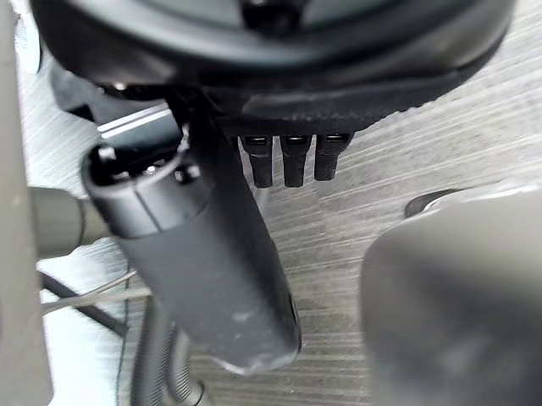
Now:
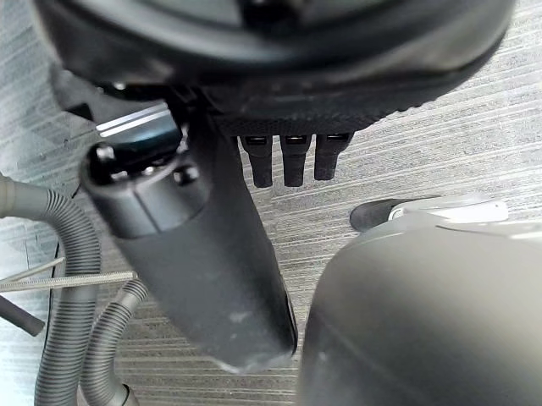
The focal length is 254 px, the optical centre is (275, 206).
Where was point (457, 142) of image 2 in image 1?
[524, 120]
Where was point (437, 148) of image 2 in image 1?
[500, 129]
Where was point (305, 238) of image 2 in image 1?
[357, 237]
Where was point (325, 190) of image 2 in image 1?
[375, 186]
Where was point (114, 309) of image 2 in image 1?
hidden
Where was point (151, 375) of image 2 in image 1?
[217, 372]
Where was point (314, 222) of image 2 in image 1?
[366, 219]
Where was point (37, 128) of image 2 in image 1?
hidden
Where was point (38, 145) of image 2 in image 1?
hidden
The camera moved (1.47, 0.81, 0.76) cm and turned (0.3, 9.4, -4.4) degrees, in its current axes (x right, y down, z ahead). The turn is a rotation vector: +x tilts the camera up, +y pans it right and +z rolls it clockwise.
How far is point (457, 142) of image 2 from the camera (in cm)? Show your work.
Same point in image 1: (524, 120)
Lens distortion: too large to triangulate
Depth by eye ≈ 53.7 cm
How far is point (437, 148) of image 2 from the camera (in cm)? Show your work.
Same point in image 1: (500, 129)
Lens distortion: small
Without the rotation = (500, 129) rotated by (-0.3, -9.4, 4.4) degrees = (439, 153)
Parallax in y = 153 − 148 = 5 px, too small to triangulate
Depth by eye ≈ 54.7 cm
